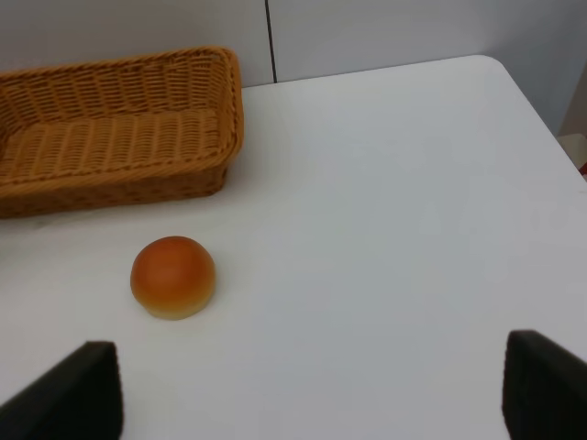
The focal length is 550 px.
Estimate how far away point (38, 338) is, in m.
0.448
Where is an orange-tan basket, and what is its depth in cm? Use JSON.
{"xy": [111, 137], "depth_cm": 60.4}
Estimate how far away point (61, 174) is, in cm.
48.5
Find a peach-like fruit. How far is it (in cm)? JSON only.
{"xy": [172, 278], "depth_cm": 42.2}
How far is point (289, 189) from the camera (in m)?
0.540
